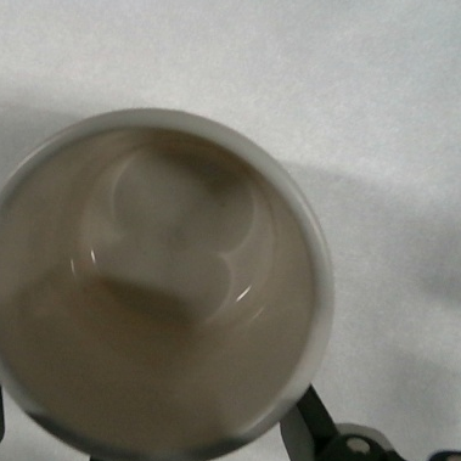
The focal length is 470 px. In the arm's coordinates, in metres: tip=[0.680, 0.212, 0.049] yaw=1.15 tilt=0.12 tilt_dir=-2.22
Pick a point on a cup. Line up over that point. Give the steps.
Cup: pixel (152, 274)
Going straight down, the gripper lands at: (142, 377)
Gap right in the picture ≈ -0.001 m
Gap up in the picture ≈ 0.029 m
Picture right, in the arm's axes = (cos(yaw), sin(yaw)) = (cos(1.15), sin(1.15)) = (0.408, 0.913)
Picture up, in the arm's axes = (-sin(yaw), cos(yaw)) = (-0.913, 0.408)
Move = gap right * picture right + gap up * picture up = -0.001 * (0.408, 0.913) + 0.029 * (-0.913, 0.408) = (-0.027, 0.011) m
New position = tip + move = (0.680, 0.212) + (-0.027, 0.011) = (0.653, 0.223) m
Distance to move = sqrt((-0.027)^2 + 0.011^2) = 0.029 m
Lined up before moving (within 0.02 m)? 0.029 >= 0.02, so no
